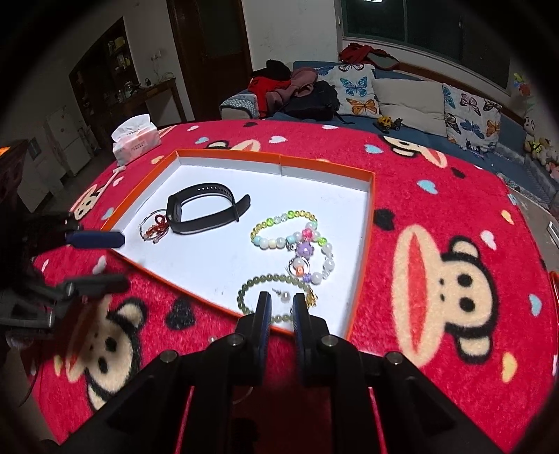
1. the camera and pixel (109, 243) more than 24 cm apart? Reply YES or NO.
NO
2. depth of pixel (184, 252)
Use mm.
It's about 212 mm away.
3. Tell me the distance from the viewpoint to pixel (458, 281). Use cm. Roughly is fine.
Roughly 16 cm from the viewpoint.
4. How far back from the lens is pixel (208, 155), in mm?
The camera is 292 mm from pixel (208, 155).
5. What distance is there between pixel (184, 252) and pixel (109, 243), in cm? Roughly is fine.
Looks like 8 cm.
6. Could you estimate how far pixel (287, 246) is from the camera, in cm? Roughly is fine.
Estimated at 20 cm.
